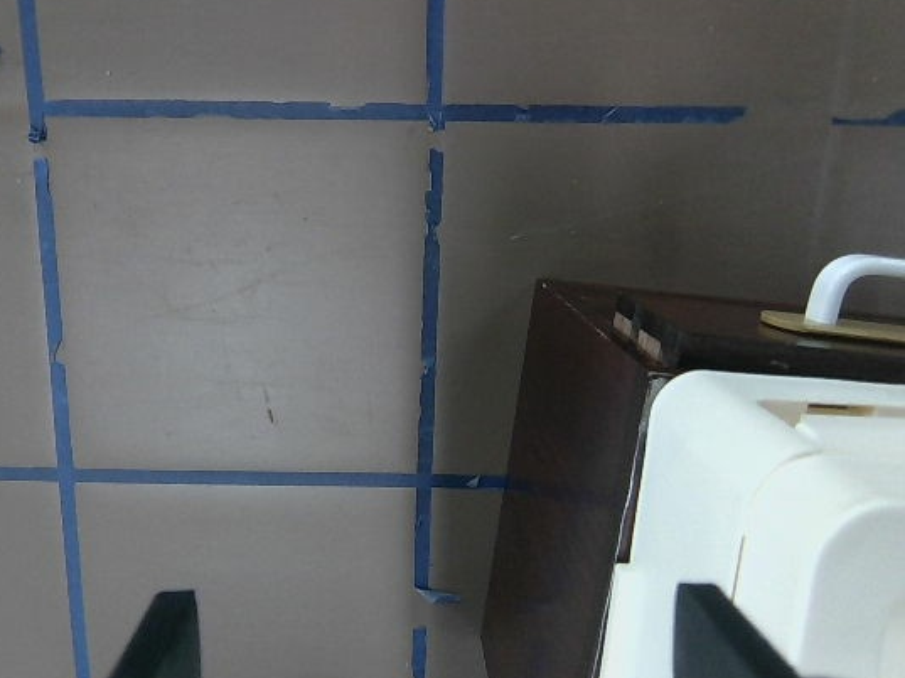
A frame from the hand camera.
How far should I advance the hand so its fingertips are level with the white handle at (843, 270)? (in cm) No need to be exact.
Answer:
19 centimeters
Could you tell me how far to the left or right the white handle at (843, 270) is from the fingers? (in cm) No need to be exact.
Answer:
19 centimeters to the right
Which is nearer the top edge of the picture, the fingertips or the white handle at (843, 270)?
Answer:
the white handle at (843, 270)
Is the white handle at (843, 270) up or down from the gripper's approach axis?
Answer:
up
